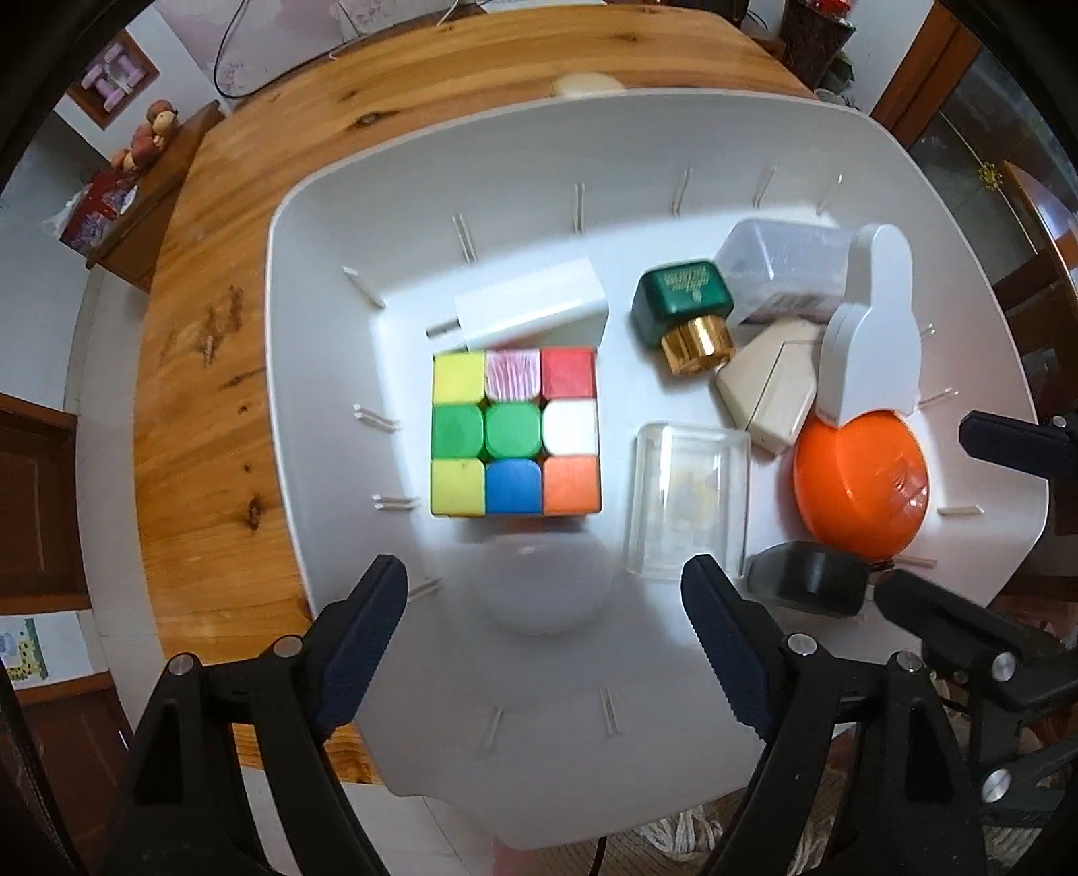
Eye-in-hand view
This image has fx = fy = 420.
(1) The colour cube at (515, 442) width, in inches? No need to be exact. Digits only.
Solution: 2
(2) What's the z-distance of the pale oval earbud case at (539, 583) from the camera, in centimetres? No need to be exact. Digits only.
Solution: 17
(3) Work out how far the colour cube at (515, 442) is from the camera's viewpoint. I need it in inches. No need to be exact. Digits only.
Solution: 5
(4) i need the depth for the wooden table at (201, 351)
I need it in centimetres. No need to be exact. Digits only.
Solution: 20
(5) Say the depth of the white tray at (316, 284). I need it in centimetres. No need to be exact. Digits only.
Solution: 14
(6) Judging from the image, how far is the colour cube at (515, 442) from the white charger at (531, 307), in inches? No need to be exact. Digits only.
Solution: 2
